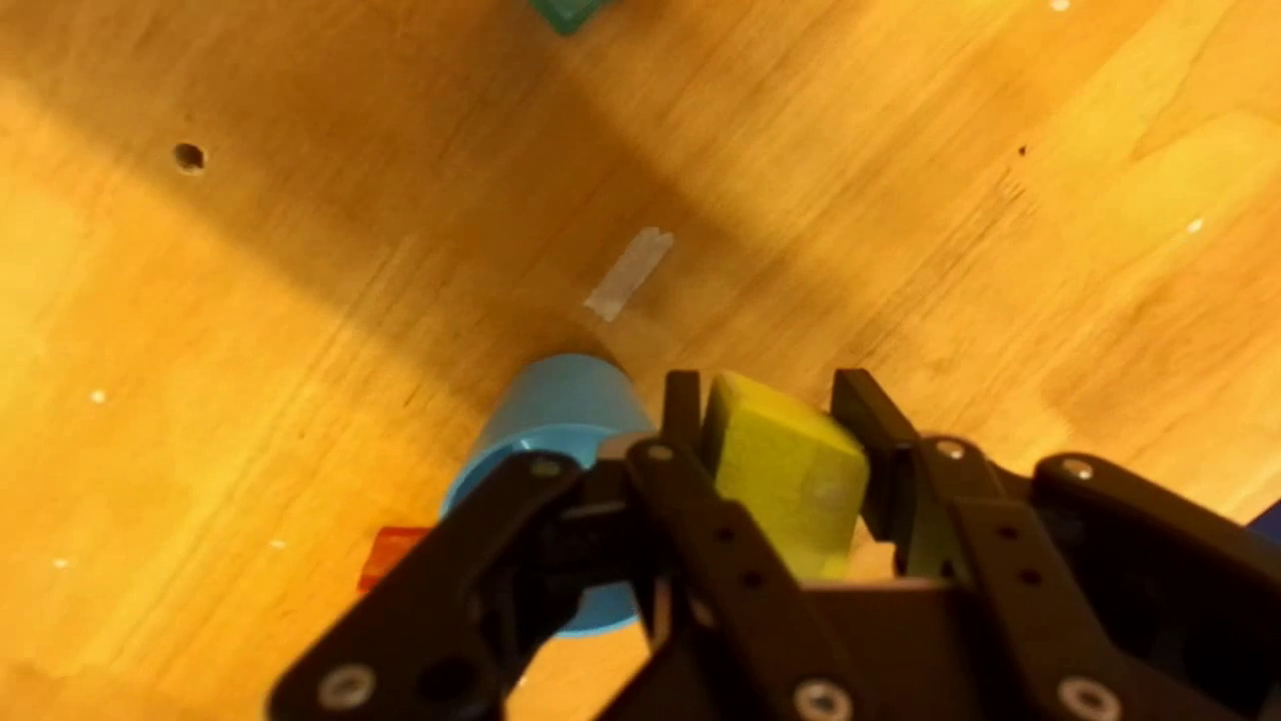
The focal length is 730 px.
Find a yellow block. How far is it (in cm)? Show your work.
Position in the image: (789, 462)
Endpoints: (714, 383), (851, 537)
Size in pixels = √((851 - 714)² + (537 - 383)²) = 206 px
True size ≈ 4.3 cm
Distance from the camera = focal length · true size / size in pixels = 730 · 4.3 / 206 = 15.2 cm
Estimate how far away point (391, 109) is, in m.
0.265
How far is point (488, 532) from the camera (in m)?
0.103
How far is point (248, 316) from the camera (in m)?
0.289
